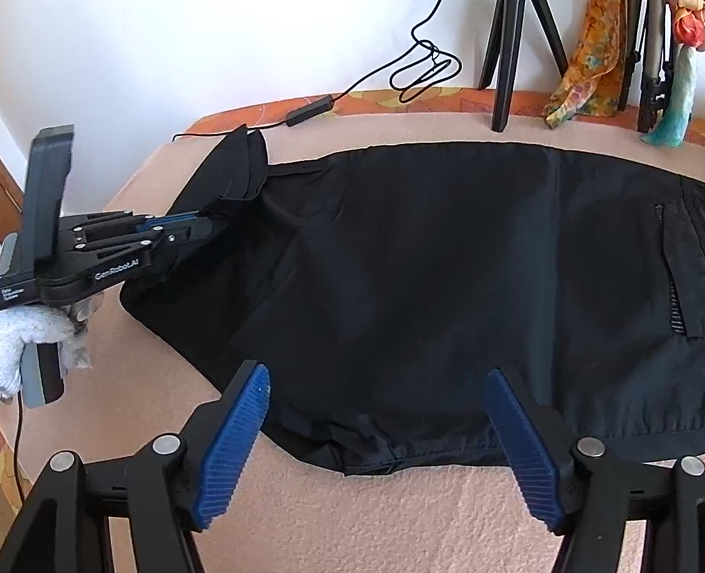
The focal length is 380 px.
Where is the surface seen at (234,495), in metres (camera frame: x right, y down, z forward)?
(-0.071, 0.123, 0.197)

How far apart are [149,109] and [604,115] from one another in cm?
79.7

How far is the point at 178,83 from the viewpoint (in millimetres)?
590

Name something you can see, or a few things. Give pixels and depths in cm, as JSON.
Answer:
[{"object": "black tripod", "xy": [519, 20], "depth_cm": 28.7}, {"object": "pink blanket", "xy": [404, 562], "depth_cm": 15.6}]

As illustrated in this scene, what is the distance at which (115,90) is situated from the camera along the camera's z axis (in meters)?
0.643

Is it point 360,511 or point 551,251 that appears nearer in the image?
point 360,511

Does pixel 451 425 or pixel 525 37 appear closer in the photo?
pixel 451 425

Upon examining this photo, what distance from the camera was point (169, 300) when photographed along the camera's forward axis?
11.84 inches

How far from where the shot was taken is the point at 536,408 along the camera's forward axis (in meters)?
0.088

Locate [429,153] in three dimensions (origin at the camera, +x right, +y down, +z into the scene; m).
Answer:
(0.067, -0.116, 0.321)

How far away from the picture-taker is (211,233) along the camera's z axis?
0.289 metres

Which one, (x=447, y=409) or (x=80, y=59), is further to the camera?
(x=80, y=59)

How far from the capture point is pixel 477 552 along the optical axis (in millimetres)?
150

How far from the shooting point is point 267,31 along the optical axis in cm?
46.3

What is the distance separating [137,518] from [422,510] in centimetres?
15.6

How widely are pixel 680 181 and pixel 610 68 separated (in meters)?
0.165

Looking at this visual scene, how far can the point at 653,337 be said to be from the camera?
178 millimetres

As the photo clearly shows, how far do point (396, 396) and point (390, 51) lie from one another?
1.424 feet
